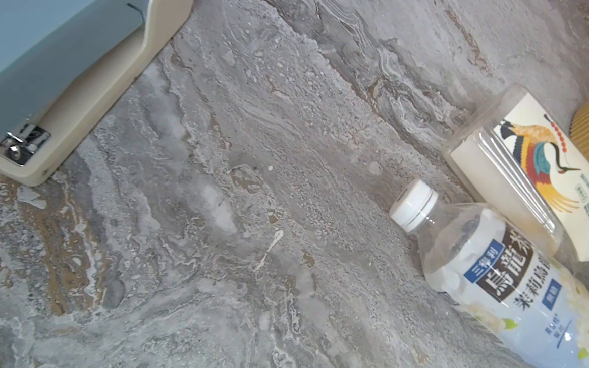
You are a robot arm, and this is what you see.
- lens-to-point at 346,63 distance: 0.277 meters
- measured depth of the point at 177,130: 0.238 meters
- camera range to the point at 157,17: 0.237 meters
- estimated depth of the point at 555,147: 0.202 meters
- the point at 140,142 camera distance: 0.232 meters
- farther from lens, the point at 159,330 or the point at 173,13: The point at 173,13
